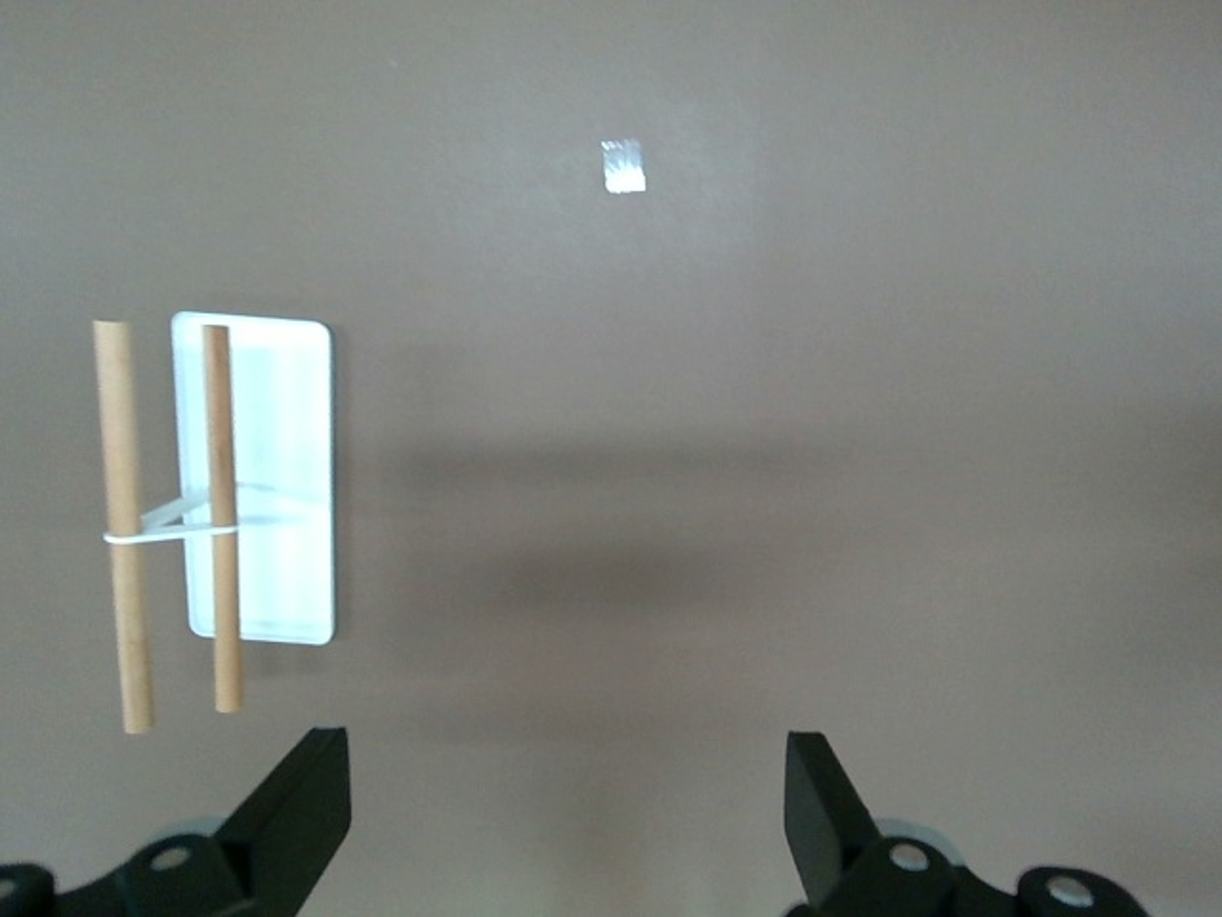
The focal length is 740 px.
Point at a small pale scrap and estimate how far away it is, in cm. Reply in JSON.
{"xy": [621, 153], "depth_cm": 49.1}
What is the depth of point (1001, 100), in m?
0.487
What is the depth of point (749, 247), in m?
0.505
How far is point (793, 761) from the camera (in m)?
0.143
